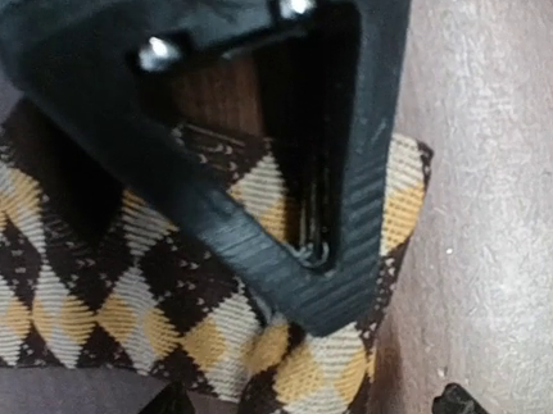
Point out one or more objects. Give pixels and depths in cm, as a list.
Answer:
- socks (41, 287): 12.6 cm

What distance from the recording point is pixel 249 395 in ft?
0.311

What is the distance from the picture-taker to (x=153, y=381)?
0.126 m

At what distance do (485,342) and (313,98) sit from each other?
8.5 centimetres

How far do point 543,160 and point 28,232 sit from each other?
0.521ft

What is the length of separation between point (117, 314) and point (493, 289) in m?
0.110

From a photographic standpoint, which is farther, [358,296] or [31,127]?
[31,127]

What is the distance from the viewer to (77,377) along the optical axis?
13.1 centimetres

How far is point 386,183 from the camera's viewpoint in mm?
79

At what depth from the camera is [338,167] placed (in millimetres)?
76

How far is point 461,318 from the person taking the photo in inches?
4.39

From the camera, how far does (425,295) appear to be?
113 mm

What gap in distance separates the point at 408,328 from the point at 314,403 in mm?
39

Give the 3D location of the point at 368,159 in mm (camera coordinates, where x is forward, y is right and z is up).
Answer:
(76, 16, 8)

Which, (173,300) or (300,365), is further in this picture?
(173,300)

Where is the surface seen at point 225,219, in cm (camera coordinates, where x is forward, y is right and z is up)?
(7.2, -0.9, -0.2)

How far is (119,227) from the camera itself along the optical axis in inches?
4.84

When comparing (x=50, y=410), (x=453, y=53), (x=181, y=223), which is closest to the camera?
(x=181, y=223)
